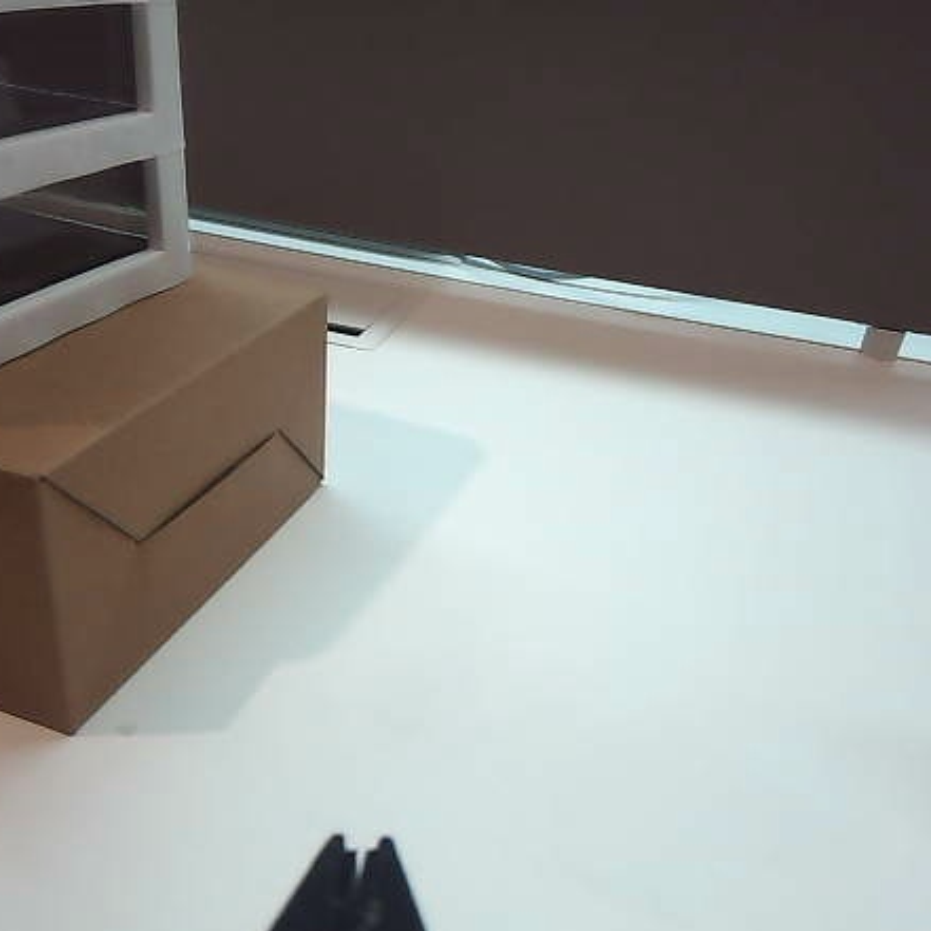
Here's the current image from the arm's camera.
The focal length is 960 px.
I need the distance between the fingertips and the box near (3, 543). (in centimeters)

20.7 cm

